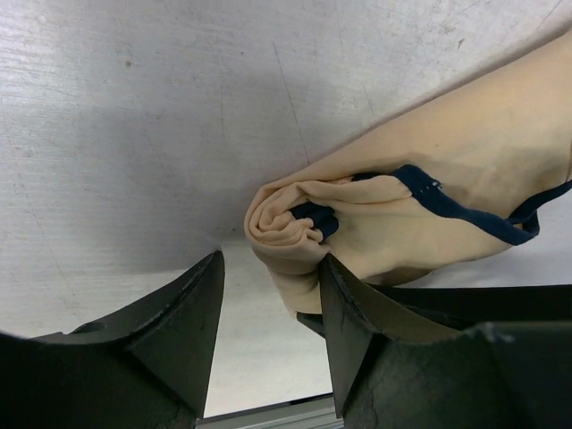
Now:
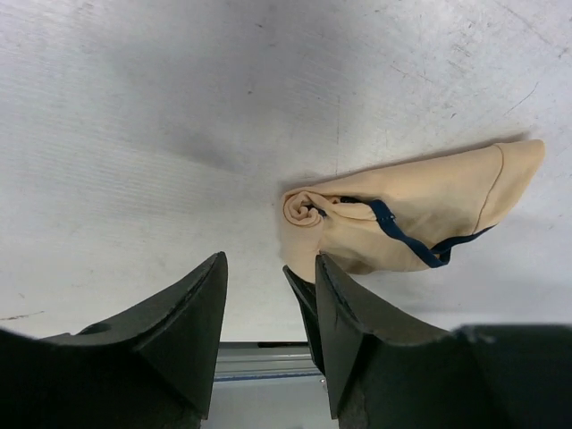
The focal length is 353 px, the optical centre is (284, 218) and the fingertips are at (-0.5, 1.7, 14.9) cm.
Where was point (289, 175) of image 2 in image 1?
[241, 183]
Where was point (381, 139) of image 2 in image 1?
[360, 102]
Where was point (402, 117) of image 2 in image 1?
[383, 60]
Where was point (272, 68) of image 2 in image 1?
[148, 15]
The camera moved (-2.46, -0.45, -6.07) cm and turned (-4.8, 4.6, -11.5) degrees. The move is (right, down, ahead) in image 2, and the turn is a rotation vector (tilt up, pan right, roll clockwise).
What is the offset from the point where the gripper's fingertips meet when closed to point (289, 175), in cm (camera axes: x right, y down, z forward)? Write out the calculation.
Match in image 1: (241, 183)
Lens distortion: small
With the camera's turn undone = (241, 183) rotated by (4.8, -4.6, 11.5) degrees = (222, 141)
Shift in x = 222 - 289 = -67 px
Pixels from centre = 222 - 284 = -62 px
Depth = (focal length * move right - pixels from centre * move ahead) / shift = (353 * (-2.46) - (-62) * (-6.07)) / (-67) = (-868.38 - 376.34) / (-67) = -1244.72 / (-67) = 18.6 cm
Right of the camera = (x - centre x) * depth / focal length = (289 - 284) * 18.6 / 353 = 0.3 cm
Down from the camera = (y - centre y) * depth / focal length = (175 - 218) * 18.6 / 353 = -2.3 cm
From the fingertips = (right, down, depth) - fingertips = (0.3, -2.3, 18.6) - (-0.5, 1.7, 14.9) = (0.8, -4.0, 3.7) cm
Is that point where the fingertips would close? no
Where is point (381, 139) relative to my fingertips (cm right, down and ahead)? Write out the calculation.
Match in image 1: (360, 102)
Lens distortion: small
With the camera's turn undone = (360, 102) rotated by (4.8, -4.6, 11.5) degrees = (357, 86)
Shift in y = 86 - 139 = -53 px
Pixels from centre = 86 - 218 = -132 px
Depth = (focal length * move down - pixels from centre * move ahead) / shift = (353 * (-0.45) - (-132) * (-6.07)) / (-53) = (-158.85 - 801.24) / (-53) = -960.09 / (-53) = 18.1 cm
Right of the camera = (x - centre x) * depth / focal length = (381 - 284) * 18.1 / 353 = 5.0 cm
Down from the camera = (y - centre y) * depth / focal length = (139 - 218) * 18.1 / 353 = -4.1 cm
From the fingertips = (right, down, depth) - fingertips = (5.0, -4.1, 18.1) - (-0.5, 1.7, 14.9) = (5.5, -5.8, 3.2) cm
Is that point where the fingertips would close? no
